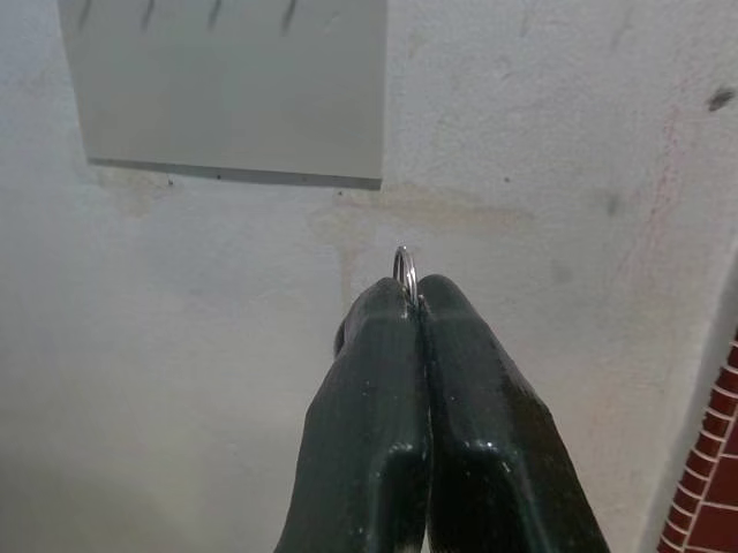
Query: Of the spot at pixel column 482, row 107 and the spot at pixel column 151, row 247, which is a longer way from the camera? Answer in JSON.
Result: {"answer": "spot at pixel column 151, row 247"}
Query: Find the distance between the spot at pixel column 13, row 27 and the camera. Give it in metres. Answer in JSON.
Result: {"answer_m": 0.43}
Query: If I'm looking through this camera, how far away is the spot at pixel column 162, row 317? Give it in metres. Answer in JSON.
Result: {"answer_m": 0.52}
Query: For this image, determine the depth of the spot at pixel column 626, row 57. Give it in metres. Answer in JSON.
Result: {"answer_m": 0.32}
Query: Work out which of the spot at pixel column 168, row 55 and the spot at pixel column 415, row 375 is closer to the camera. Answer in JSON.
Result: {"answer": "spot at pixel column 415, row 375"}
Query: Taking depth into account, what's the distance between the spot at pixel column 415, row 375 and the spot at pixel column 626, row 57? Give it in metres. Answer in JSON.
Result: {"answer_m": 0.35}
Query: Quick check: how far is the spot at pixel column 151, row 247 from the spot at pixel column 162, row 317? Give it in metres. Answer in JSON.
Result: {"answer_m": 0.08}
